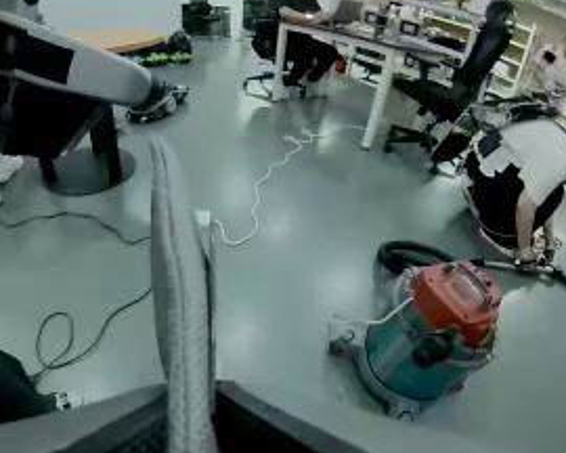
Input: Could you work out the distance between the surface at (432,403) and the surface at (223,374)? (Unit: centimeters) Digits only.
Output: 67.8
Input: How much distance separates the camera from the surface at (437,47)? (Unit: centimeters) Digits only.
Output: 330.3
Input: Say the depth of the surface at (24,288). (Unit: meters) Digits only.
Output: 0.962
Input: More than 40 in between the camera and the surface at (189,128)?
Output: yep
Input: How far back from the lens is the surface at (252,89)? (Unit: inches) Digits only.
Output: 126.8
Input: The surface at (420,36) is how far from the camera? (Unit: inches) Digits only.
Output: 136.4
